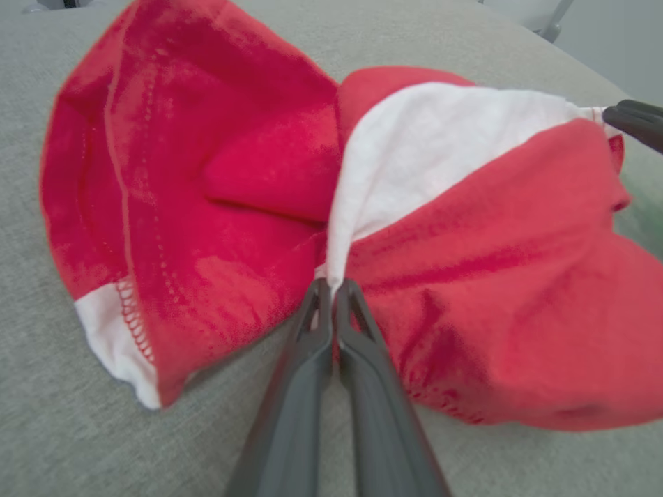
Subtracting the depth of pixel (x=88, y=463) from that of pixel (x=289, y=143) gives 4.2 centimeters.
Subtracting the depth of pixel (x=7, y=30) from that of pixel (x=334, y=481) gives -9.3 centimeters.
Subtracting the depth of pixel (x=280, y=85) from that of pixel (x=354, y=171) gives -2.2 centimeters.
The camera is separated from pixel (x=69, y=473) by 8.6 centimeters.
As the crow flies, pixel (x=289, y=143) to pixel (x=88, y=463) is 11.8 centimeters.
